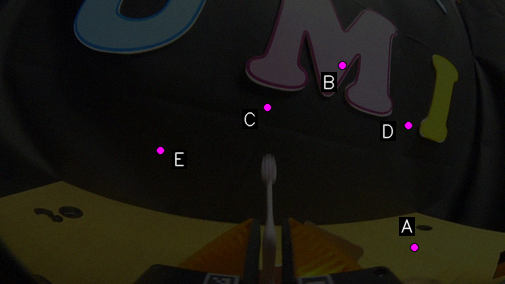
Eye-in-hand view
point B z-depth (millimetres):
377
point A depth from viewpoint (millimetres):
283
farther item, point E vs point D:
point D
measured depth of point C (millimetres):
371
